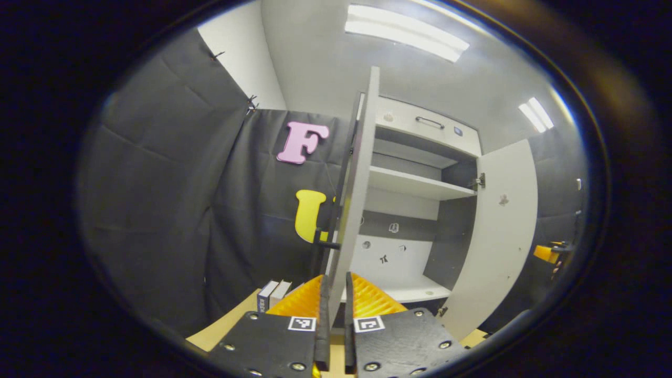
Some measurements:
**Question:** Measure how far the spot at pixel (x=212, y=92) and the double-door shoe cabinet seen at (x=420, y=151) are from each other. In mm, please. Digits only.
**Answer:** 1250

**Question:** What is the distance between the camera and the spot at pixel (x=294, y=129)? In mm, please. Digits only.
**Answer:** 959

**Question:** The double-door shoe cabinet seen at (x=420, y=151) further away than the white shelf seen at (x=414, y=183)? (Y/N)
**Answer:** Y

